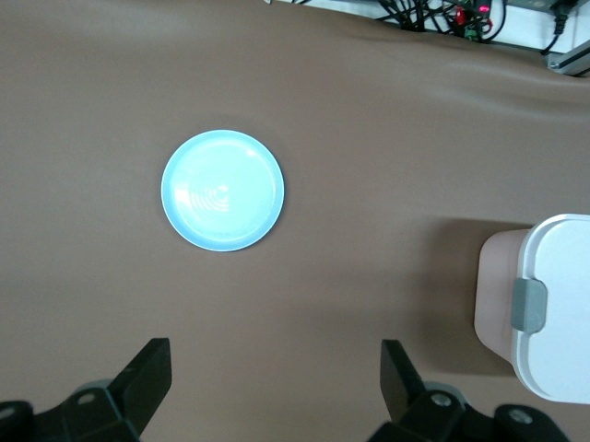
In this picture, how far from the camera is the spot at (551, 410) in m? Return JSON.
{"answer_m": 0.601}
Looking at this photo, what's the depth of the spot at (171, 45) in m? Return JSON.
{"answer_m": 0.558}
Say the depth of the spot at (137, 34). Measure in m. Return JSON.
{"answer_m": 0.554}
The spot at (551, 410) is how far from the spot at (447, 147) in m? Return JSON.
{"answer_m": 0.479}
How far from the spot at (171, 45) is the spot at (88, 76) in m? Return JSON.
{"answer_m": 0.137}
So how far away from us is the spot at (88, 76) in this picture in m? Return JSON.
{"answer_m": 0.547}
